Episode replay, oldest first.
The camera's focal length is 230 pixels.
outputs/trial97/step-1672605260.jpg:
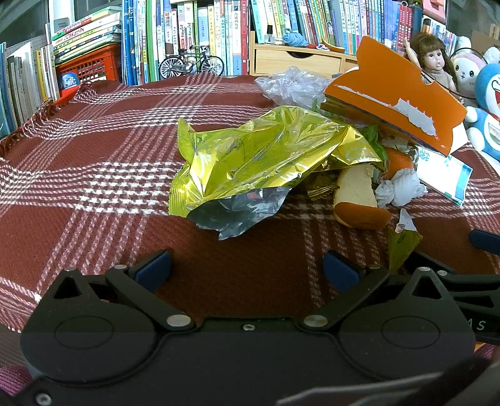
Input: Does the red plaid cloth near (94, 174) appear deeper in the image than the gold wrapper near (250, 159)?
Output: Yes
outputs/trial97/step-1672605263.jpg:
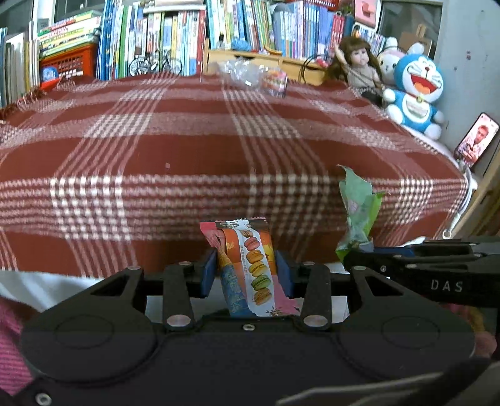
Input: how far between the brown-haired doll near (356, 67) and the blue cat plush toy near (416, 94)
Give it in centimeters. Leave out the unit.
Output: 23.0
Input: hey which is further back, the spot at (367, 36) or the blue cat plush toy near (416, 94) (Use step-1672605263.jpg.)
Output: spot at (367, 36)
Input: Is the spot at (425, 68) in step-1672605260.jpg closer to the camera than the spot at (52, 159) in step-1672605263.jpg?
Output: No
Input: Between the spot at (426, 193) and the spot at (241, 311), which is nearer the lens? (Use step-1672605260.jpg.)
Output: spot at (241, 311)
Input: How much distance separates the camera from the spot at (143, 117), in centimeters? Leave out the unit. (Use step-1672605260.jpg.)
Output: 32.4
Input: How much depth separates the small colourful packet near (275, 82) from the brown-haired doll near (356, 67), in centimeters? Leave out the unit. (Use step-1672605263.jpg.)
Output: 17.3
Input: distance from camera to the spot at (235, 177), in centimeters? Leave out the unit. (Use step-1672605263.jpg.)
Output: 21.6
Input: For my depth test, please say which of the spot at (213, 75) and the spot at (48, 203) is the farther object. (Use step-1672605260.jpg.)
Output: spot at (213, 75)
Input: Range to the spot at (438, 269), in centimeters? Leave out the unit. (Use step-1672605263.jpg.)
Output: 9.4
